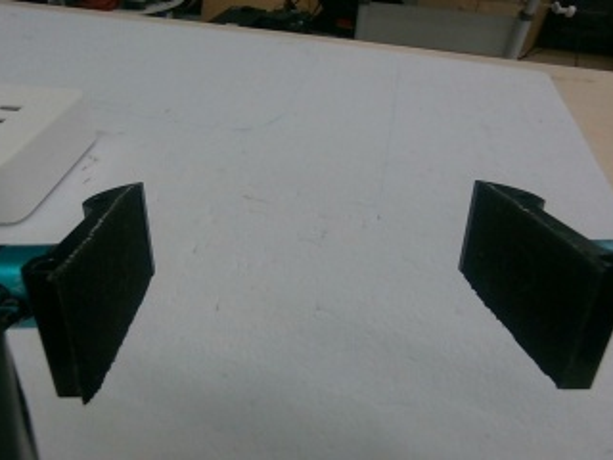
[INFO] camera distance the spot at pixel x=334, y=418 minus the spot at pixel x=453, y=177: -109 mm
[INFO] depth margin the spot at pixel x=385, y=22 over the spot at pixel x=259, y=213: 1478 mm
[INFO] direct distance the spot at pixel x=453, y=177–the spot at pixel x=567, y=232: 160 mm
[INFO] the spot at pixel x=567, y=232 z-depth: 82 mm
